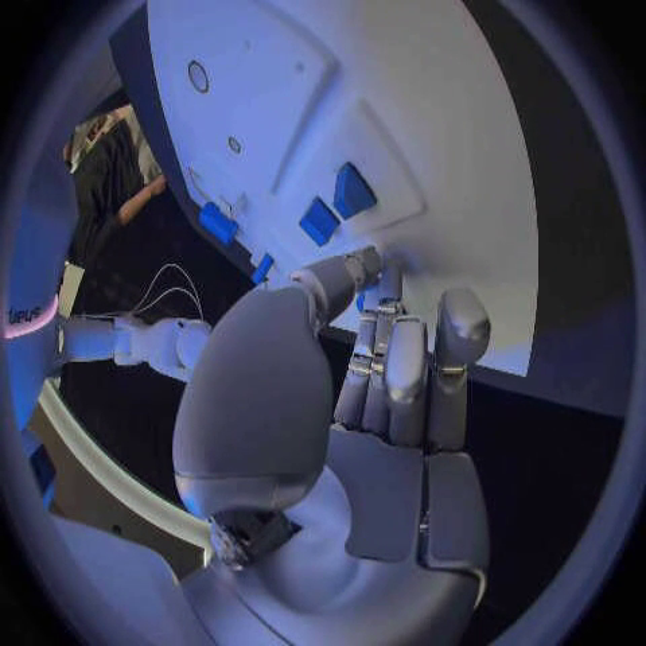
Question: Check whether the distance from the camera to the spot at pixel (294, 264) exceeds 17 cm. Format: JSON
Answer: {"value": true}

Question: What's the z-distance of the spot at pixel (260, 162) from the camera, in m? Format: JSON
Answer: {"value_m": 0.111}

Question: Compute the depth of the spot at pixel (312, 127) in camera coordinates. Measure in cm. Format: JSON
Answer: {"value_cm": 7.8}

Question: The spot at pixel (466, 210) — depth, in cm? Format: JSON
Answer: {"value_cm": 6.8}

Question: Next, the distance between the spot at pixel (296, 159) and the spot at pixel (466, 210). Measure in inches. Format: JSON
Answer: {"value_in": 4.1}

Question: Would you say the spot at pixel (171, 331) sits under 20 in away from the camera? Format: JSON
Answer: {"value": true}

